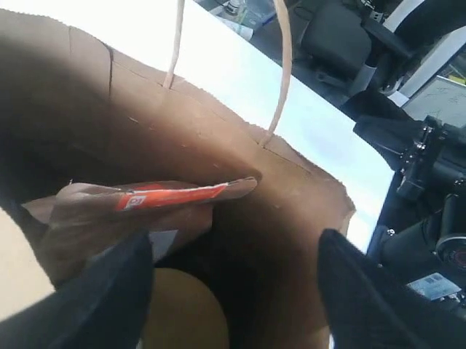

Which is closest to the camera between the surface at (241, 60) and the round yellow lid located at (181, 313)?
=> The round yellow lid located at (181, 313)
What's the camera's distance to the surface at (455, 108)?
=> 158.4 centimetres
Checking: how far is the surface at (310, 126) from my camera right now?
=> 66.7 centimetres
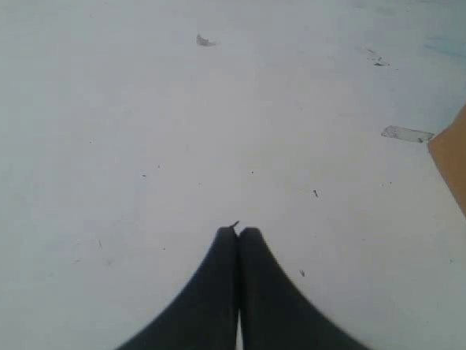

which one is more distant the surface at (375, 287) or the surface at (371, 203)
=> The surface at (371, 203)
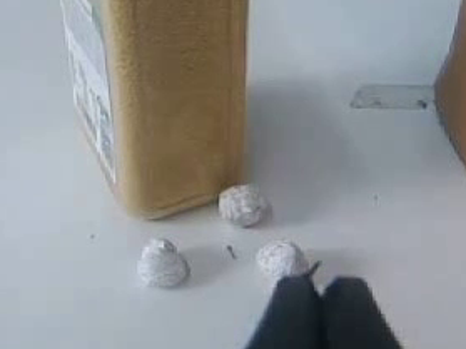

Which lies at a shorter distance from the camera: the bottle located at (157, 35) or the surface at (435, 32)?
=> The bottle located at (157, 35)
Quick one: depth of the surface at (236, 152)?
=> 33.8 centimetres
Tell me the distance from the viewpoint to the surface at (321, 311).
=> 10.4 centimetres
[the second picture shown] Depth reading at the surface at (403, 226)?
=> 29.8 centimetres
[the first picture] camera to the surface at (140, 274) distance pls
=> 10.3 centimetres
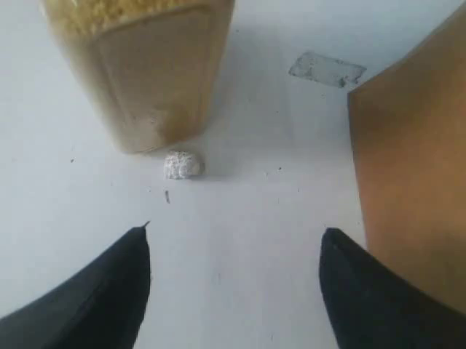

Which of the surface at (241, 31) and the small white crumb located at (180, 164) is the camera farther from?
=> The surface at (241, 31)
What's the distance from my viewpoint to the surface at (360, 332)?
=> 8.8 centimetres
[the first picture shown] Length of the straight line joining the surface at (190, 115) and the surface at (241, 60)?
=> 50.8 centimetres
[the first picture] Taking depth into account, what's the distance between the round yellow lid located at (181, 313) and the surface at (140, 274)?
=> 14.1 centimetres
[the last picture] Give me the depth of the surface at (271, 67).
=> 23.7 centimetres
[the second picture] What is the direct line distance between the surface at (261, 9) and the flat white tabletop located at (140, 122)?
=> 31.8 centimetres
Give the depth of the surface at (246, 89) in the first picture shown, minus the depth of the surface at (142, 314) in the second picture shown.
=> 43.6 centimetres
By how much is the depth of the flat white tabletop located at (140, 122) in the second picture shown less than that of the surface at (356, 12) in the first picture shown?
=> 138.5 centimetres
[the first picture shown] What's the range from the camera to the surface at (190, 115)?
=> 24.0 centimetres
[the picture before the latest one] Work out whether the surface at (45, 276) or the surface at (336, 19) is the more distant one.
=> The surface at (336, 19)
